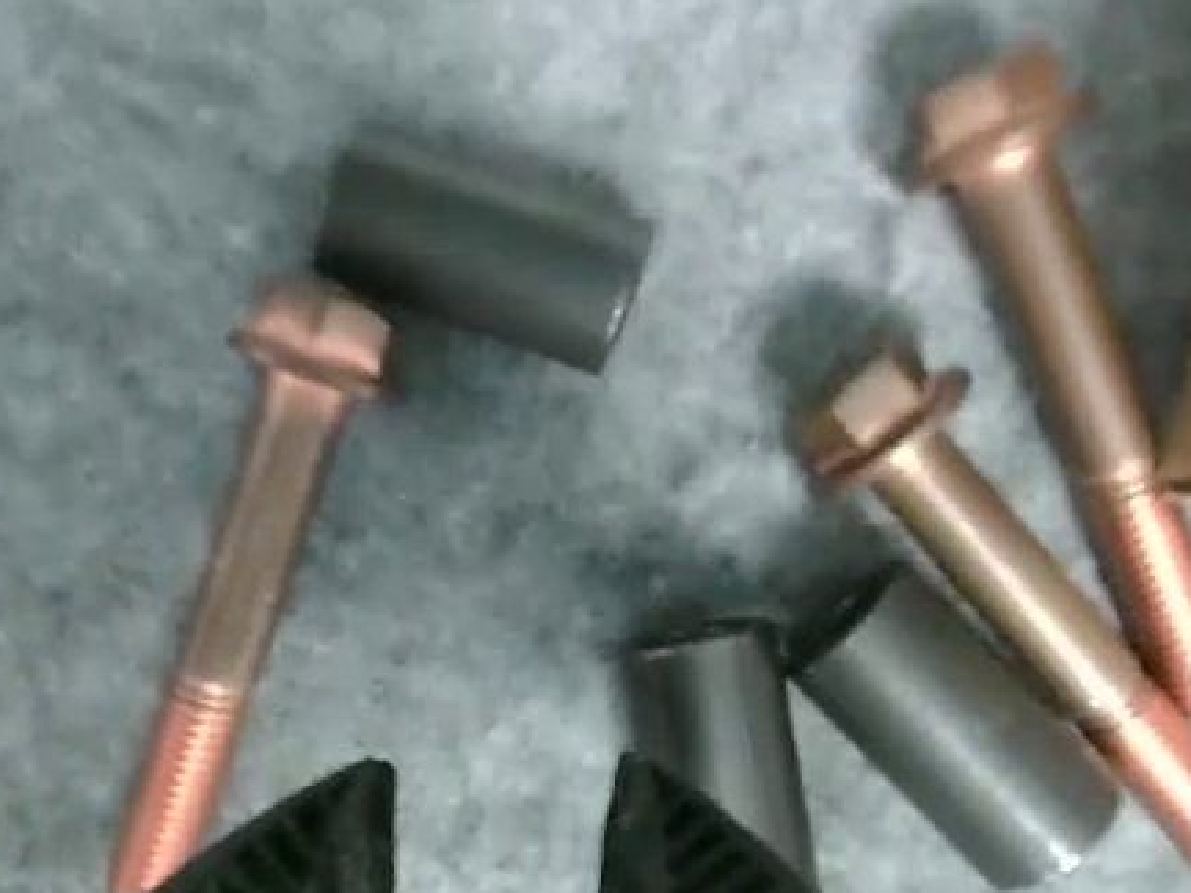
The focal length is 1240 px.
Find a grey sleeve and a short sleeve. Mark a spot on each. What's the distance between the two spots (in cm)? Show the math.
Grey sleeve: pixel (960, 734), depth ≈ 12.9 cm
Short sleeve: pixel (723, 734), depth ≈ 13.2 cm
Gap across the image ≈ 2.4 cm
Depth gap = 13.2 - 12.9 = 0.3 cm
Straight-line distance = sqrt(gap across the image^2 + depth gap^2) = sqrt(2.4^2 + 0.3^2) = 2.4 cm
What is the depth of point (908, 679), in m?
0.129
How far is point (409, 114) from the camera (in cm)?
14.4
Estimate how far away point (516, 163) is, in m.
0.143
